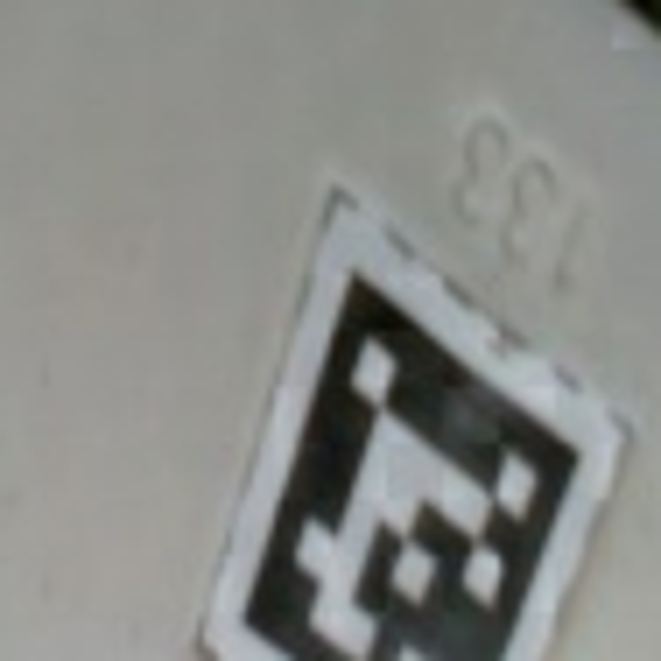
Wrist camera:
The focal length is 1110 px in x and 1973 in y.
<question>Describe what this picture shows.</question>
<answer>It is a blurry close-up of a tilted black and white fiducial-style tag with a white border, stuck on a light grey surface next to faint writing.</answer>
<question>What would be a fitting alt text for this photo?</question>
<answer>A black and white square-patterned marker on a pale grey surface, with a handwritten number beside it.</answer>
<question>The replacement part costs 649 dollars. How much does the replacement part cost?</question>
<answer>The replacement part costs 649 dollars.</answer>
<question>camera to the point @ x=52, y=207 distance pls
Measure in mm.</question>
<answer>80 mm</answer>
